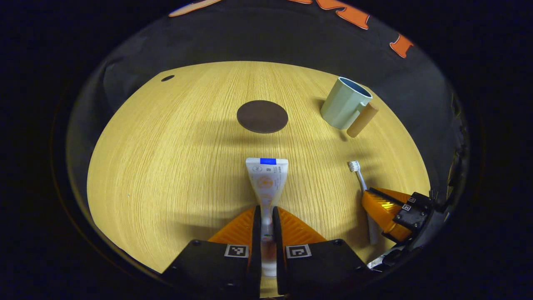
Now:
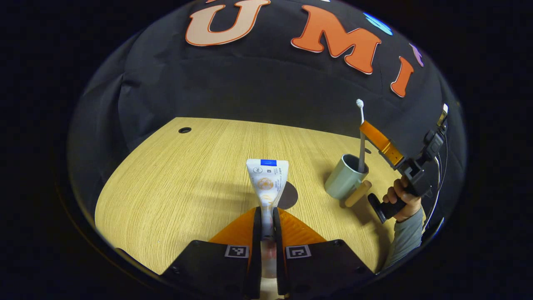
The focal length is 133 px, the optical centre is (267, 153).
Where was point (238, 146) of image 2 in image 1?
[222, 80]
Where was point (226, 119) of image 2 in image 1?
[210, 59]
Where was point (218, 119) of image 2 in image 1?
[200, 61]
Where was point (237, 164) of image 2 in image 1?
[219, 100]
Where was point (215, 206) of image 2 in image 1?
[186, 161]
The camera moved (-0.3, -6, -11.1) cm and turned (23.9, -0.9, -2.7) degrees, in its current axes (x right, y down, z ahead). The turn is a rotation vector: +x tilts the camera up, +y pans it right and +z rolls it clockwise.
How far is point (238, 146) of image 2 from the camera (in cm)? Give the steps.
In image 1: (222, 80)
Lens distortion: too large to triangulate
Estimated depth ≈ 47.8 cm
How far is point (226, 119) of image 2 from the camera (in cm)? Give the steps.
In image 1: (210, 59)
Lens distortion: too large to triangulate
Estimated depth ≈ 63.8 cm
